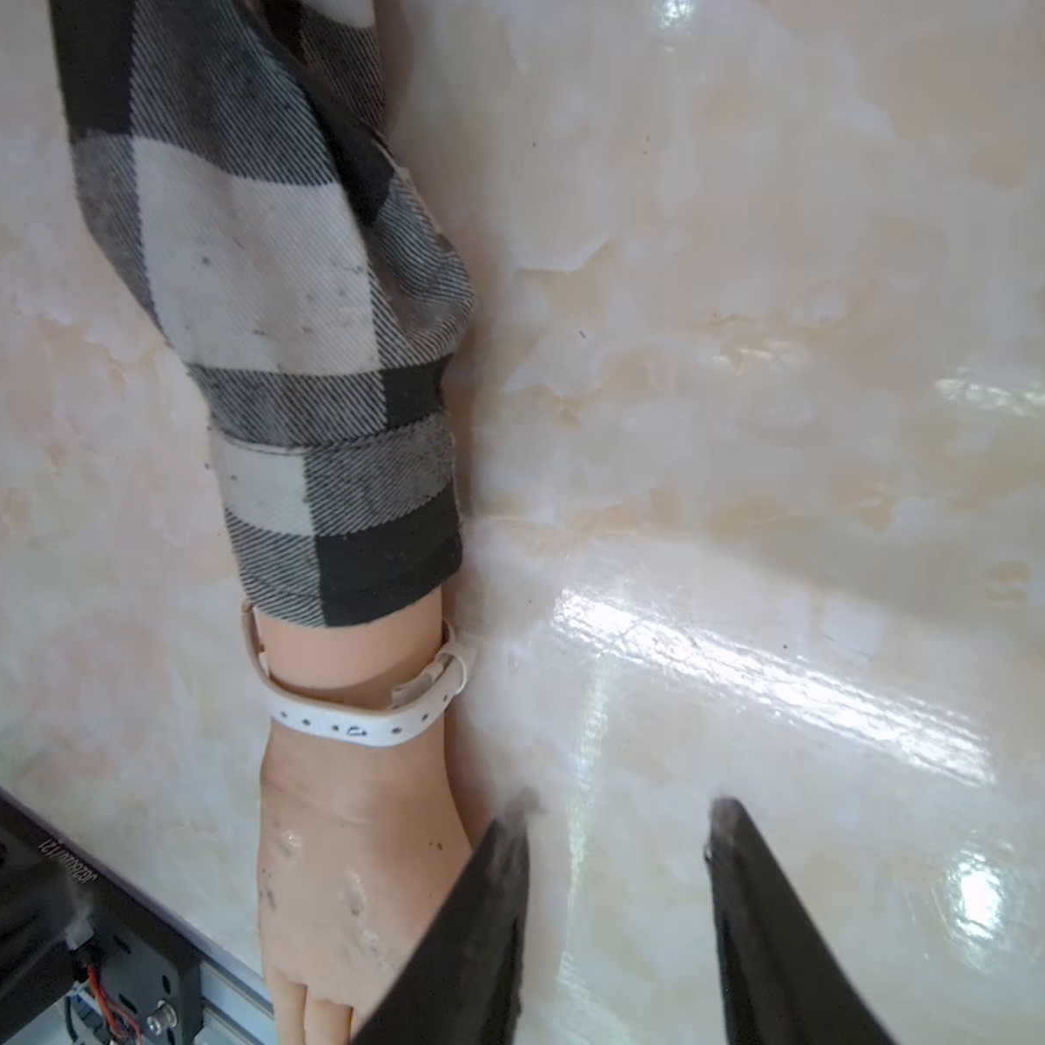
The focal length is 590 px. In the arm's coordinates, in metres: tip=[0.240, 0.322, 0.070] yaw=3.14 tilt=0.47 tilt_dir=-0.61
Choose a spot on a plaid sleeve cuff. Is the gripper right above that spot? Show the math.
Plaid sleeve cuff: at (274, 245)
Spot straight below the gripper: (699, 682)
Offset right in the picture ≈ -0.069 m
Offset up in the picture ≈ 0.092 m
Picture right, in the arm's axes = (cos(yaw), sin(yaw)) = (cos(3.14), sin(3.14)) = (-1.000, 0.002)
Picture up, in the arm's axes = (-sin(yaw), cos(yaw)) = (-0.002, -1.000)
Move = offset right × picture right + offset up × picture up = -0.069 × (-1.000, 0.002) + 0.092 × (-0.002, -1.000) = (0.069, -0.092) m
New position = tip + move = (0.240, 0.322) + (0.069, -0.092) = (0.309, 0.230) m
Length of the move = √(0.069² + (-0.092)²) = 0.115 m
Lined up (within 0.02 m)? 0.115 ≥ 0.02, so no
